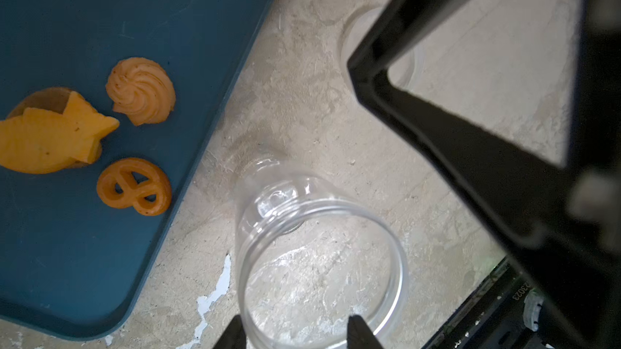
Query: Forward distance along the gripper's pointing direction, fingertips to the jar located at [320, 263] (mm)? Roughly is fine. Format: JSON
Result: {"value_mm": 102}
Query: Need the left-right offset of the jar located at [320, 263] wrt the fingertips. (in mm) Roughly is fine. Format: JSON Count right as positive.
Result: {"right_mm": 20}
